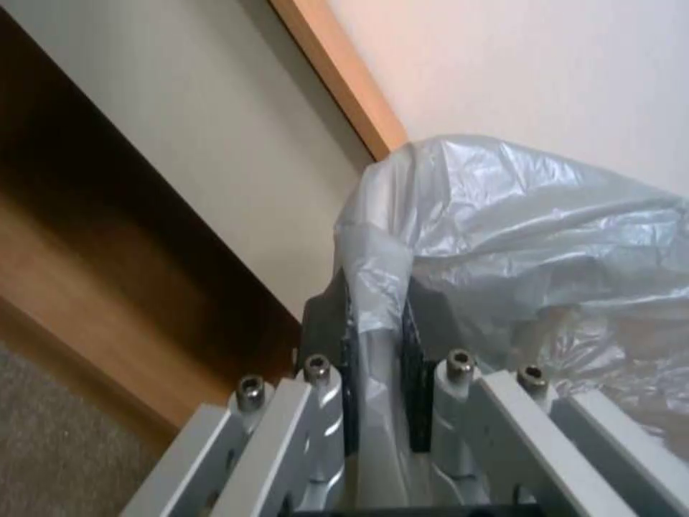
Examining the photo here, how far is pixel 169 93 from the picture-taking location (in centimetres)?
28.1

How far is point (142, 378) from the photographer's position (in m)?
0.45

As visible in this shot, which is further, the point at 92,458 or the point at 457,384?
the point at 92,458

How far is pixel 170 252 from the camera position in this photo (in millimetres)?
581

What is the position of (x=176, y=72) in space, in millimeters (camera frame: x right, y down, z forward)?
(-133, -114, 275)

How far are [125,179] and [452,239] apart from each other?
58.8cm

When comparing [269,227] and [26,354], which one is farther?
[26,354]

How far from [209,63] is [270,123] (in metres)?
0.06

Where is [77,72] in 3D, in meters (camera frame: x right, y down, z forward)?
(-0.210, -0.113, 0.270)

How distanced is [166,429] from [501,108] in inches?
22.80

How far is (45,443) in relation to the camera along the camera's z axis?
0.39 m

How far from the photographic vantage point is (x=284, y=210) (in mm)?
328

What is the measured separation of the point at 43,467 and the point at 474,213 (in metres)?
0.49

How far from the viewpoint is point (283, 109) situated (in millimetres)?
291

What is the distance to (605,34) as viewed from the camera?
47.5 centimetres

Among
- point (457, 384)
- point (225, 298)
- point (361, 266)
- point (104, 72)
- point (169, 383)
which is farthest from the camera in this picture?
point (225, 298)

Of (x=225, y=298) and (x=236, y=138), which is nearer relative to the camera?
(x=236, y=138)

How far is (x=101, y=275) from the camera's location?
1.530 feet

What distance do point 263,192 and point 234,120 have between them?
5.3 cm

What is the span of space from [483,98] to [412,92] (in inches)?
4.15

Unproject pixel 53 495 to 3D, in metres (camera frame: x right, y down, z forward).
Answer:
(-0.320, 0.190, 0.381)

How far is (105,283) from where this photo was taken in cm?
46.5

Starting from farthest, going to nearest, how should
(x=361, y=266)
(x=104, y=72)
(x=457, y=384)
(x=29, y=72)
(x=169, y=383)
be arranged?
(x=169, y=383) > (x=29, y=72) > (x=104, y=72) > (x=361, y=266) > (x=457, y=384)
